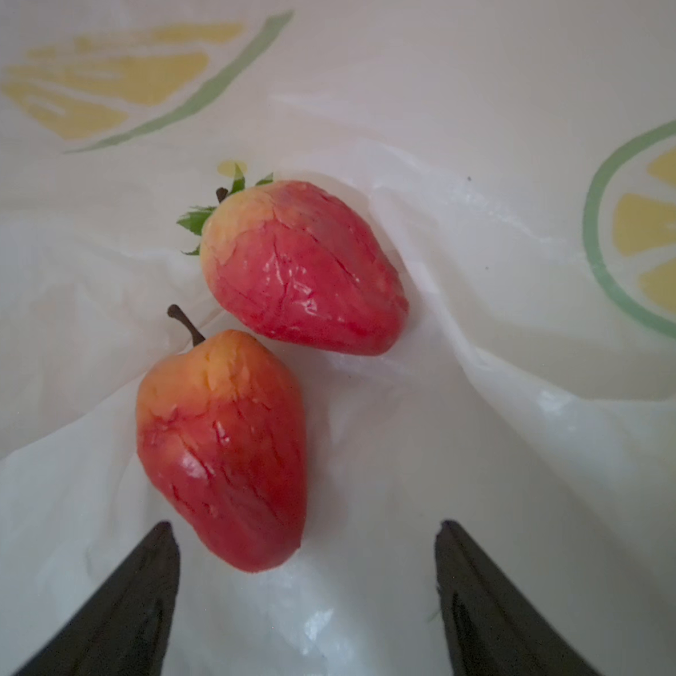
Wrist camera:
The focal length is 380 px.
### In this camera frame, is the red fruit at (299, 272) above or below where the gripper is pointing, i.e. should it move up or down? Answer in JSON.
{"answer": "up"}

### fingertips to the red fruit at (299, 272), forward component along the tool axis only (cm)? Answer in JSON.
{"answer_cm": 5.1}

